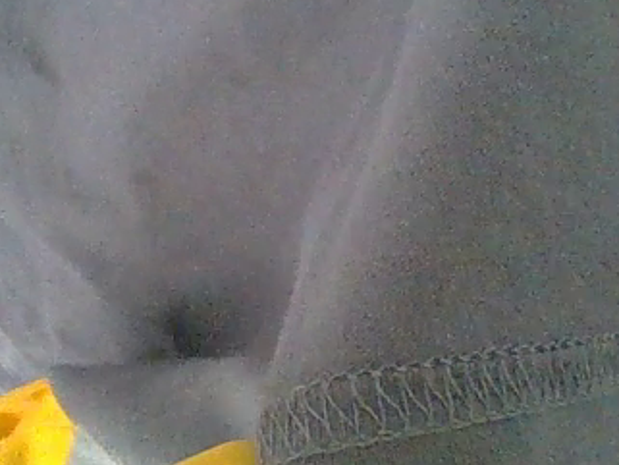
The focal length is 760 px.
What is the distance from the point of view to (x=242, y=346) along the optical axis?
0.914 feet

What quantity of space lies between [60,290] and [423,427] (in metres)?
0.268

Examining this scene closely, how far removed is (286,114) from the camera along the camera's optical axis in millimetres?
225

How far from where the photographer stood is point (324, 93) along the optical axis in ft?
0.699

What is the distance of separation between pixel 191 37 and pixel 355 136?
0.060m

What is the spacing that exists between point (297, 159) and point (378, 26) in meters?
0.051

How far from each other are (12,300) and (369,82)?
0.745 ft

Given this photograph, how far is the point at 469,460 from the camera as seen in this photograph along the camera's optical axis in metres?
0.082

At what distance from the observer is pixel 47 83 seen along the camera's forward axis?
265 mm

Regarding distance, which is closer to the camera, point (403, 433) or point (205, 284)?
point (403, 433)

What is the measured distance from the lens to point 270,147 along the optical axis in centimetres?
23.3

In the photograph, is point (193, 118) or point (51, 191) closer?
point (193, 118)

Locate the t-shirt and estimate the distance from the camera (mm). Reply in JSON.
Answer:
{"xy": [232, 37], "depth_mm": 219}

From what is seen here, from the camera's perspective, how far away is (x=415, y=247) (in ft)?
0.298

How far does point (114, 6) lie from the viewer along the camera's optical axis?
23.6 centimetres

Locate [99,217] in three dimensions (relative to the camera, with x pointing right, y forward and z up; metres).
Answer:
(-0.080, 0.285, 0.006)

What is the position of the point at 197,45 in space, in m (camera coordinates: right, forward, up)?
(-0.034, 0.226, 0.056)

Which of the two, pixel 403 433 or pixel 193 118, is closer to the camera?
pixel 403 433
